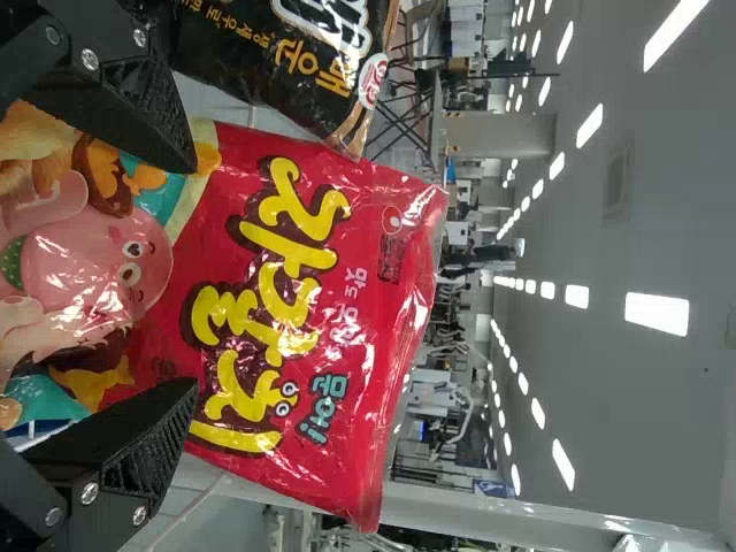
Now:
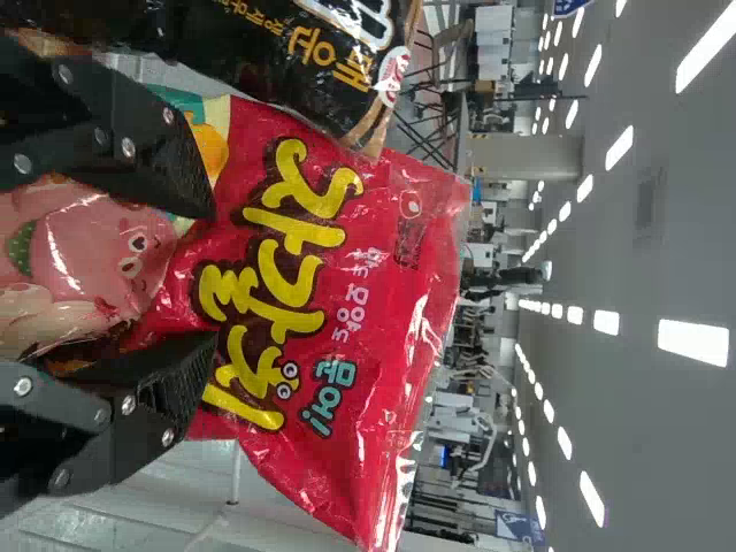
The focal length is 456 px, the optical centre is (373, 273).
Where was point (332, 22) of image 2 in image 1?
[315, 35]
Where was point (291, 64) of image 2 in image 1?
[278, 74]
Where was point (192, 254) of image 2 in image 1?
moved
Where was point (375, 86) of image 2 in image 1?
[356, 91]
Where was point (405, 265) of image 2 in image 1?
moved
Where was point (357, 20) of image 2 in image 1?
[337, 32]
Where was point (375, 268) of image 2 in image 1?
moved
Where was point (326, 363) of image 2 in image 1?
moved
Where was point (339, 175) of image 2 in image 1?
moved
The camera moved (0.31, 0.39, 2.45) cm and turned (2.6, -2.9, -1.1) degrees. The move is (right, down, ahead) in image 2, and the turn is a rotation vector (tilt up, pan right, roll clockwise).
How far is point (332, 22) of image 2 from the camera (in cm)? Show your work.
In image 1: (315, 35)
Lens distortion: small
Corrected for the turn = (315, 35) rotated by (-2.6, 2.9, 1.1) degrees = (344, 61)
Shift in y = 61 − 22 = 39 px
Pixels from centre = 61 − 273 = -212 px
Depth = (focal length × move down − pixels from centre × move ahead) / shift = (456 × 0.39 − (-212) × 2.45) / 39 = (177.84 − (-519.4)) / 39 = 697.24 / 39 = 17.9 cm
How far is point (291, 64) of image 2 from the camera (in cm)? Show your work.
In image 1: (278, 74)
Lens distortion: small
Corrected for the turn = (278, 74) rotated by (-2.6, 2.9, 1.1) degrees = (307, 98)
Shift in y = 98 − 64 = 34 px
Pixels from centre = 98 − 273 = -175 px
Depth = (focal length × move down − pixels from centre × move ahead) / shift = (456 × 0.39 − (-175) × 2.45) / 34 = (177.84 − (-428.75)) / 34 = 606.59 / 34 = 17.8 cm
